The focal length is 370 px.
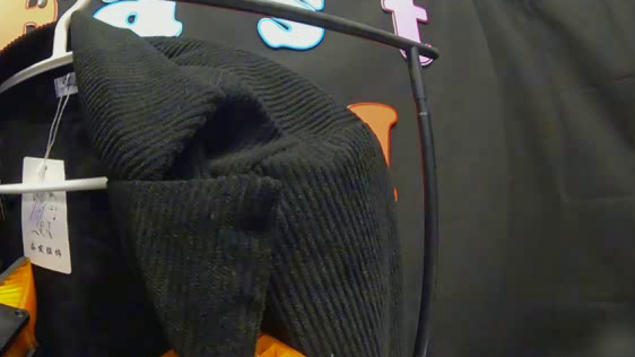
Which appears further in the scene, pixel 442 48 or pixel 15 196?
pixel 442 48

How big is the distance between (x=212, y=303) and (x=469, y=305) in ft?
4.142

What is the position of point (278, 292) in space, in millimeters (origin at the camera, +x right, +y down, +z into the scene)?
(-12, 45, 122)

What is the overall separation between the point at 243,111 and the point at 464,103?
111.3 centimetres

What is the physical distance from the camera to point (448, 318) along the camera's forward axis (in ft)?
3.604

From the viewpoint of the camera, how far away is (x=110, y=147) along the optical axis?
0.116 metres

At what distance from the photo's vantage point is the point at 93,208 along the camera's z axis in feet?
0.708

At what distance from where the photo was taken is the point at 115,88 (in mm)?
127

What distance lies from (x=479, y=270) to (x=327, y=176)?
119.0cm

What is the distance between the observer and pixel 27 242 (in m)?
0.209

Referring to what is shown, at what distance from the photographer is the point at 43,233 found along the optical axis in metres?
0.210

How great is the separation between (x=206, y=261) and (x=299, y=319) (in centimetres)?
4.3

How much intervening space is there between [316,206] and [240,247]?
0.040 m

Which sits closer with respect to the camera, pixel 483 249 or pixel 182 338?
pixel 182 338

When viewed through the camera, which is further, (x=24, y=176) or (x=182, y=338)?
(x=24, y=176)

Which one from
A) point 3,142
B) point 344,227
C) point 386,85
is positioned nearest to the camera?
point 344,227

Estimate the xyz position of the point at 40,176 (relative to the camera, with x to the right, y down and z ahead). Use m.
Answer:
(-0.199, 0.002, 0.206)

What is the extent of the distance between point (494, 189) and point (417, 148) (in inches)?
13.89

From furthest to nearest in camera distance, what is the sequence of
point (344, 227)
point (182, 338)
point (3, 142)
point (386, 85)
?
point (386, 85) > point (3, 142) > point (344, 227) > point (182, 338)

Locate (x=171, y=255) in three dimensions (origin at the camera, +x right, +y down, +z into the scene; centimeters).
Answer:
(-4.5, 2.9, 10.5)

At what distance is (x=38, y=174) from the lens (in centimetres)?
20.6

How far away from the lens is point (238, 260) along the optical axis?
107 millimetres

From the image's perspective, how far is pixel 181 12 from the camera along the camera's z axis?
31.48 inches
